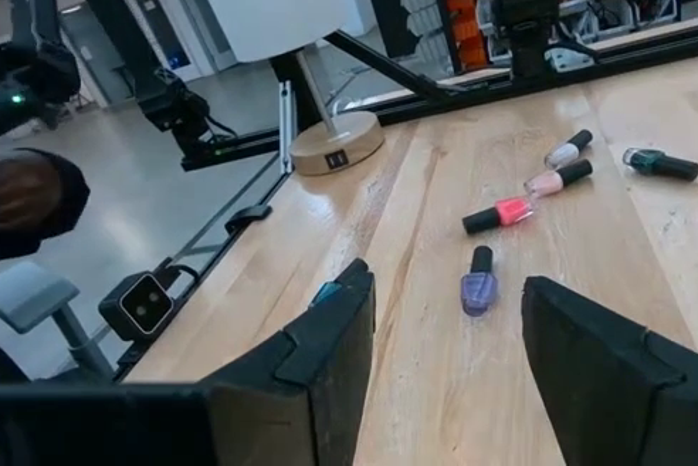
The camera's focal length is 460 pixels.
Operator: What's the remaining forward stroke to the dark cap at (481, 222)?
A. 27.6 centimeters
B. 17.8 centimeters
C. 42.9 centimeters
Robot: A. 27.6 centimeters
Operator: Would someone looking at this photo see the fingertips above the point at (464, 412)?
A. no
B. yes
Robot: B. yes
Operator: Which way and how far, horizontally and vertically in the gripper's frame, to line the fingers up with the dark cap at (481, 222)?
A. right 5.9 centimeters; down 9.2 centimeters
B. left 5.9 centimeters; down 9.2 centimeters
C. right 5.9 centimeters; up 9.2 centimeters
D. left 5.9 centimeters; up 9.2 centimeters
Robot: A. right 5.9 centimeters; down 9.2 centimeters
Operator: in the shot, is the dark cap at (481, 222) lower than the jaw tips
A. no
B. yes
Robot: A. no
